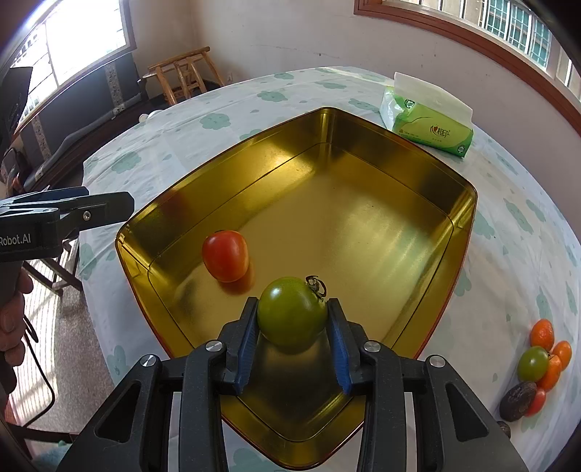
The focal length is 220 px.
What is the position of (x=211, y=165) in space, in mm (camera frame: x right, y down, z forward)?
(-60, -61, 152)

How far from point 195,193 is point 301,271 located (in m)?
0.100

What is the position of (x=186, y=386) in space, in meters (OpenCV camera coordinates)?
(-0.033, 0.044, 0.054)

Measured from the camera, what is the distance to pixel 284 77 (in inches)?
16.18

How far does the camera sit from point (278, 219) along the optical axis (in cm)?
18.4

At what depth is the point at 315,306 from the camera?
100 mm

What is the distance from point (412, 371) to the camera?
6.5 cm

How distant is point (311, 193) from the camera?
0.199 meters

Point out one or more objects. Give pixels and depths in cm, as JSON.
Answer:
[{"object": "green tissue pack", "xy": [432, 123], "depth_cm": 22.4}, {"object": "green tomato", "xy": [291, 310], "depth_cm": 9.6}, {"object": "gold tin tray", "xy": [363, 159], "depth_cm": 22.3}, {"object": "red tomato", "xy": [225, 256], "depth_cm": 13.6}]

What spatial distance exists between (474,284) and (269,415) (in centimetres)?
19.4

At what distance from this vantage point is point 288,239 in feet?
0.569

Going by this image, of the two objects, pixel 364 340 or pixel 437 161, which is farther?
pixel 437 161

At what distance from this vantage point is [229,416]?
7.1cm

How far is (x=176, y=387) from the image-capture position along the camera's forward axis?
63 mm

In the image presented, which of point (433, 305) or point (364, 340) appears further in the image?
point (433, 305)

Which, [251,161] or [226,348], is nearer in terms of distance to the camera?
[226,348]

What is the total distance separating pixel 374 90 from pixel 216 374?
21.37 inches

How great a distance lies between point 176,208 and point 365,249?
0.487 feet
